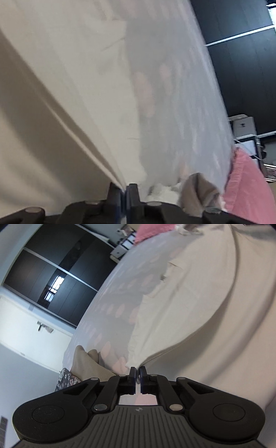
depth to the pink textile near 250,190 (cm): 87.4
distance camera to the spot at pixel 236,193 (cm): 84.6
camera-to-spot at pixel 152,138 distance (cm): 40.2
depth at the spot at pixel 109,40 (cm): 33.4
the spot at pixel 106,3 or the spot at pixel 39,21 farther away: spot at pixel 106,3
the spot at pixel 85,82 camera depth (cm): 26.9
